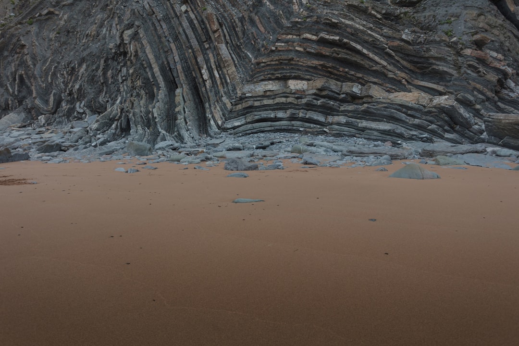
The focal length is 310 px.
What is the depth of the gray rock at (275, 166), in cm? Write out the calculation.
Opposite edges: (265, 167), (284, 167)
Actual size ≈ 35.6 cm
Size in the image = 284 - 265 = 19 px
Distance from the camera = focal length * actual size / size in the image = 310 * 35.6 / 19 = 580.8 cm
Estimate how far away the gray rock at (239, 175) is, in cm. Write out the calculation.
Opposite edges: (227, 175), (248, 176)
Actual size ≈ 33.3 cm
Size in the image = sqrt((248 - 227)^2 + (176 - 175)^2) = 21 px
Distance from the camera = focal length * actual size / size in the image = 310 * 33.3 / 21 = 491.6 cm
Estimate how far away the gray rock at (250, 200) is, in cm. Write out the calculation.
Opposite edges: (232, 201), (264, 200)
Actual size ≈ 31.0 cm
Size in the image = sqrt((264 - 232)^2 + (201 - 200)^2) = 32 px
Distance from the camera = focal length * actual size / size in the image = 310 * 31.0 / 32 = 300.3 cm
